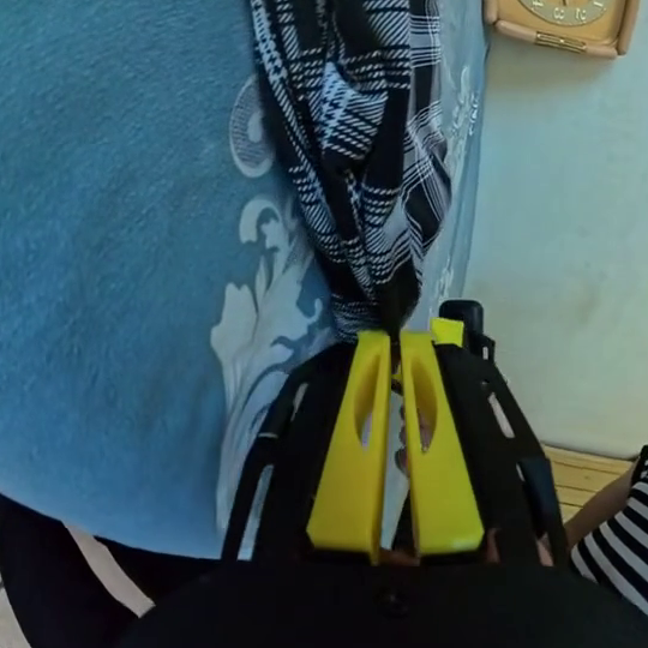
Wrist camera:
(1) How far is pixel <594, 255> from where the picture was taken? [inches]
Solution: 30.9 in
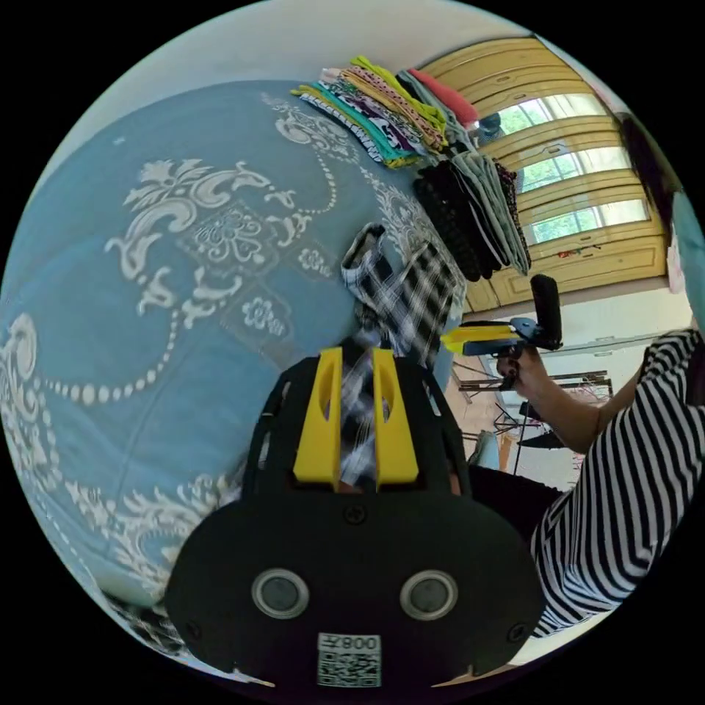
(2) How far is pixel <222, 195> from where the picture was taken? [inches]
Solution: 6.7 in
